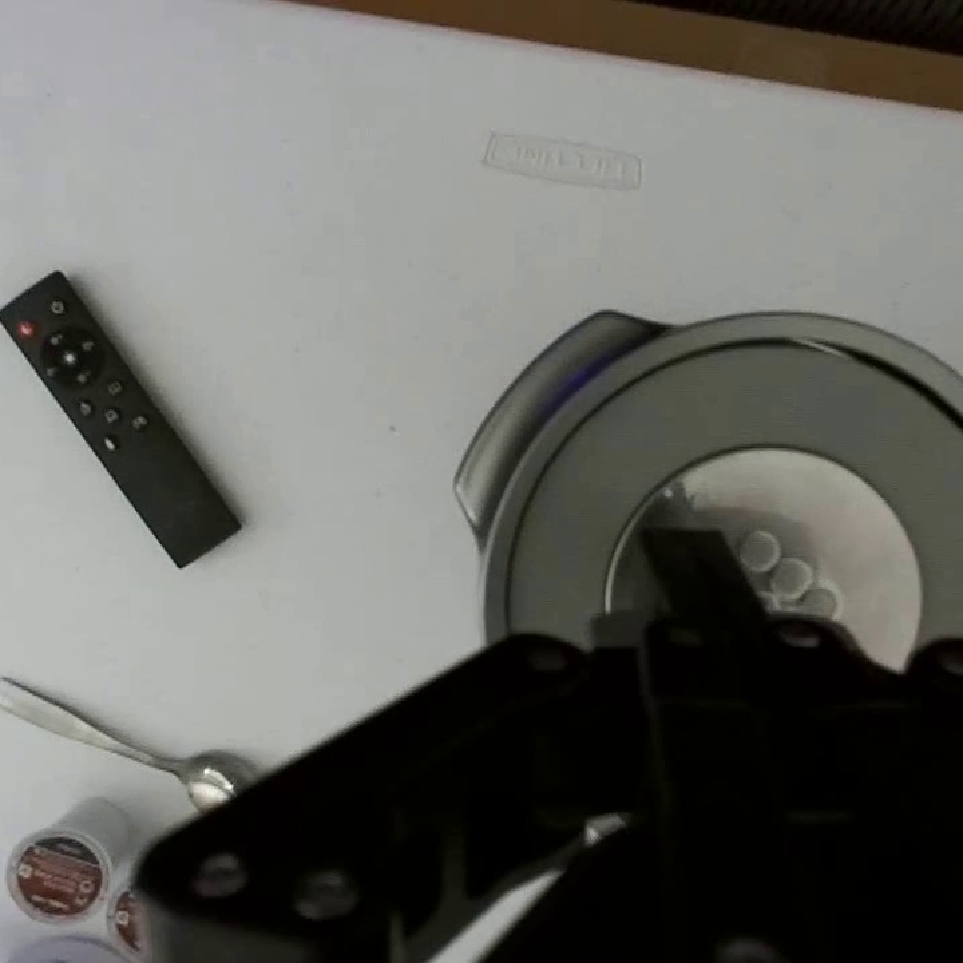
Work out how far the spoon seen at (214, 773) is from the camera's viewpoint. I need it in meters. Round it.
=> 0.51m.
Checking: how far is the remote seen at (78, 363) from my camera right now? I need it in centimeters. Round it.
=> 48cm.
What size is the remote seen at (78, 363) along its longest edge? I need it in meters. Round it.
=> 0.15m.
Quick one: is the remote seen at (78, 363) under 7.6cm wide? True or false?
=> True.
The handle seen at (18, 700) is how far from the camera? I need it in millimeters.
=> 514mm.
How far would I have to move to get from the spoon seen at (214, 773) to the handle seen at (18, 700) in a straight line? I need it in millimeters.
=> 110mm.
